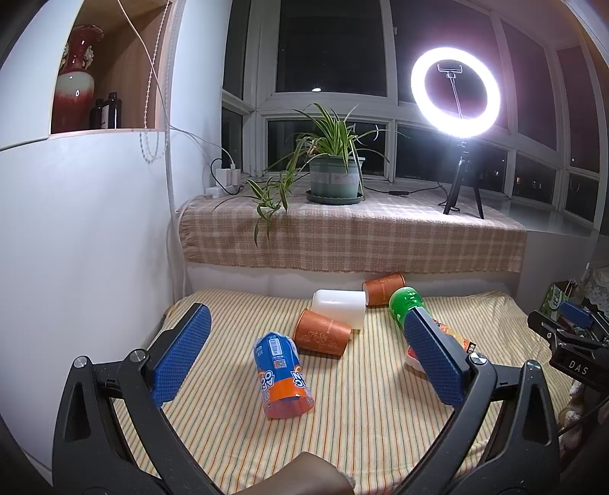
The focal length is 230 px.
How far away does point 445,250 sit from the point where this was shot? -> about 47.3 cm
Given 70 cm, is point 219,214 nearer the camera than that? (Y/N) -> Y
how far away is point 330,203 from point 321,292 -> about 21.7 cm
